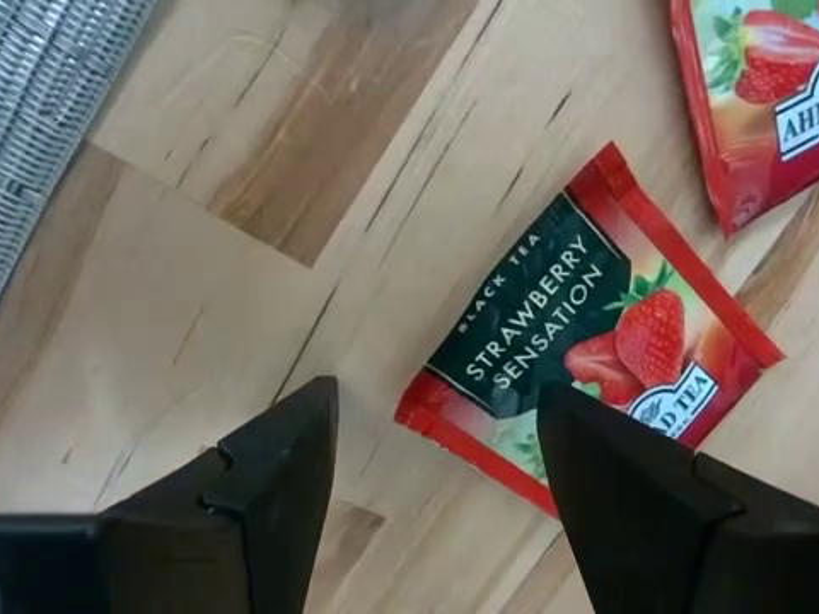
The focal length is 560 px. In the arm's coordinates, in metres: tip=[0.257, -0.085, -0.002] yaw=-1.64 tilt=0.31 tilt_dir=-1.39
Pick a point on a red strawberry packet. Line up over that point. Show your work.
Red strawberry packet: pixel (604, 314)
Where the gripper would land: (449, 408)
Offset right in the image ≈ 0.032 m
Offset up in the image ≈ 0.018 m
Image right, in the arm's axes = (cos(yaw), sin(yaw)) = (cos(-1.64), sin(-1.64)) = (-0.069, -0.998)
Image up, in the arm's axes = (-sin(yaw), cos(yaw)) = (0.998, -0.069)
Move = offset right * image right + offset up * image up = 0.032 * (-0.069, -0.998) + 0.018 * (0.998, -0.069) = (0.016, -0.033) m
Goal = tip + move = (0.257, -0.085) + (0.016, -0.033) = (0.273, -0.118) m
Length of the move = sqrt(0.016^2 + (-0.033)^2) = 0.037 m
Already lined up (within 0.02 m)? 0.037 >= 0.02, so no
